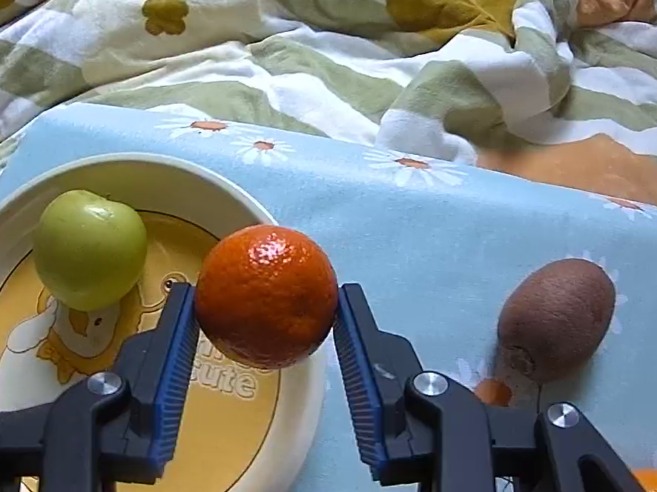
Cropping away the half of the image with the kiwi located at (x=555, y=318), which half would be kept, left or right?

left

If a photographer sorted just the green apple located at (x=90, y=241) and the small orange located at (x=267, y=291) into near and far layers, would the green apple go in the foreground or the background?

the background

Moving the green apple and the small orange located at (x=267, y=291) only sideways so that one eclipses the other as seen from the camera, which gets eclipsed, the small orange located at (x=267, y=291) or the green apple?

the green apple

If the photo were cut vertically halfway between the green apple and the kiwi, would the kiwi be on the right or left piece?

right

